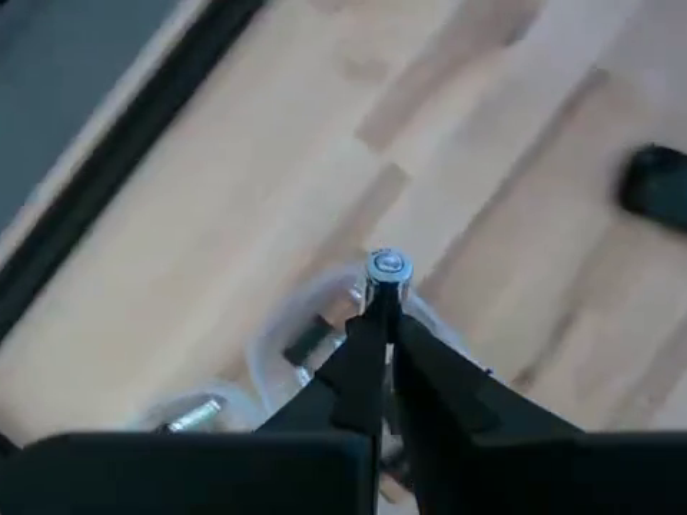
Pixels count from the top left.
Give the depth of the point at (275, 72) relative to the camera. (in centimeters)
29.0
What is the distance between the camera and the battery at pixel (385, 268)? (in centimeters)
10.4
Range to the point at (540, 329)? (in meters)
0.268
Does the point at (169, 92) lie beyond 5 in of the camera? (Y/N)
Y
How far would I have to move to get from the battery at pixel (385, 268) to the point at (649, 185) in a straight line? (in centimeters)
23.2
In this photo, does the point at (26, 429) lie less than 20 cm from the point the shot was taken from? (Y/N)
N
